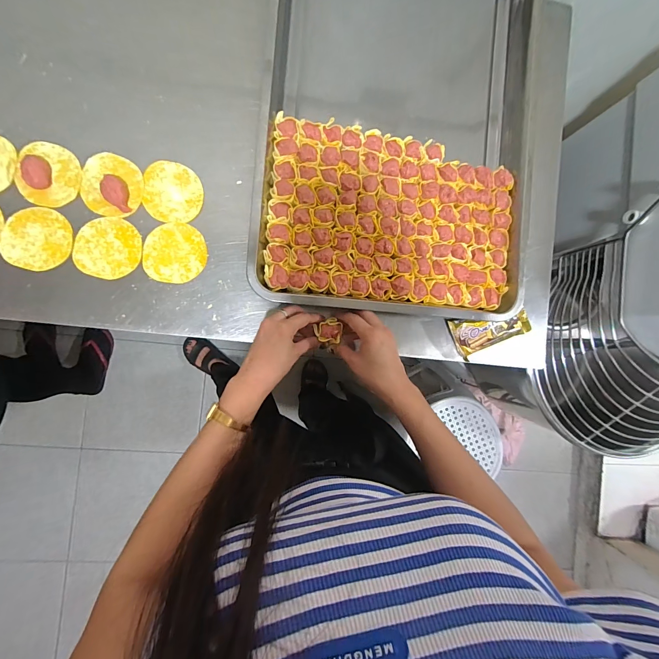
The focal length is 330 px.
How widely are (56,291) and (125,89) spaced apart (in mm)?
293

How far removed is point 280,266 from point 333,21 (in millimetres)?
393

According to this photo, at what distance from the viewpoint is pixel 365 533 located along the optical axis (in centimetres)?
20.4

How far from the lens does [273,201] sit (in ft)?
1.463

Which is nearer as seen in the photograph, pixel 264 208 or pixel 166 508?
pixel 166 508

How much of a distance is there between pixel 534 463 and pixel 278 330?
1446mm

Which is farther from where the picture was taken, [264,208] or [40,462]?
[40,462]

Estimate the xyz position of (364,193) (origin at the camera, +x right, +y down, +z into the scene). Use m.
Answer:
(0.049, -0.194, 0.465)

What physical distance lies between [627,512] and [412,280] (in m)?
1.610

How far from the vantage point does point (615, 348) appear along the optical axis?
0.605 meters

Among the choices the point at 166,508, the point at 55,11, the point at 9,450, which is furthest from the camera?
the point at 9,450

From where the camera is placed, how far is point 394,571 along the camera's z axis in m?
0.186

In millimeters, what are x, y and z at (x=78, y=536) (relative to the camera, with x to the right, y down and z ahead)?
(-874, 721, 1141)

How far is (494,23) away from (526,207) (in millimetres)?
315

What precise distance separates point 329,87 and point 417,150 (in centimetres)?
17.5

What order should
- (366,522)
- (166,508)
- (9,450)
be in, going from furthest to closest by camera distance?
1. (9,450)
2. (166,508)
3. (366,522)

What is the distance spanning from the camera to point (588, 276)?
64.8cm

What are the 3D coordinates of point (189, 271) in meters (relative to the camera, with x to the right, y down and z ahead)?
(-0.197, -0.082, 0.459)

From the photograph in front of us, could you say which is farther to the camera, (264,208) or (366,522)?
(264,208)

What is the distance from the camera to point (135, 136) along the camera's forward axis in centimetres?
45.4

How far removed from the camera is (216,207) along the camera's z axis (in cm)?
46.7

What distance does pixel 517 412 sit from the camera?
3.581 ft

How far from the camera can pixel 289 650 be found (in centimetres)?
15.1
